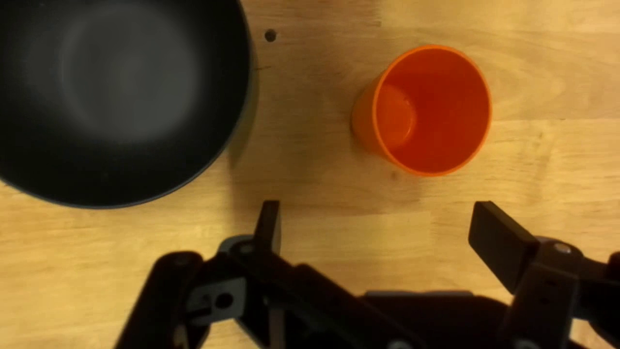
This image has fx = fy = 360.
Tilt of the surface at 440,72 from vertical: 4°
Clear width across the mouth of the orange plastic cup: 2.8 inches
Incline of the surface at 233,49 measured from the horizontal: 63°
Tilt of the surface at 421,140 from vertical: 7°
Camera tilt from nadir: 10°
